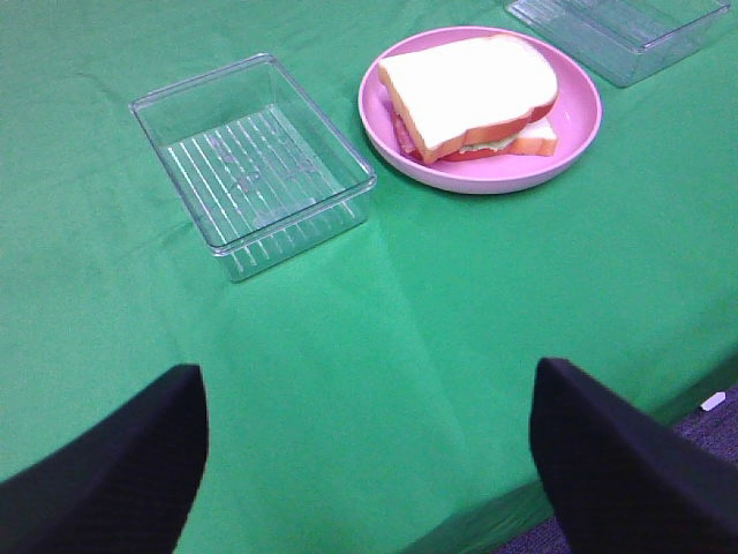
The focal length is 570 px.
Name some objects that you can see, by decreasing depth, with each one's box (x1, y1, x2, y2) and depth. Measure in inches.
1. clear plastic container: [503, 0, 730, 87], 20.9 in
2. pink plate: [359, 27, 602, 194], 20.1 in
3. clear plastic container: [130, 54, 376, 282], 19.3 in
4. sandwich: [378, 33, 558, 165], 18.6 in

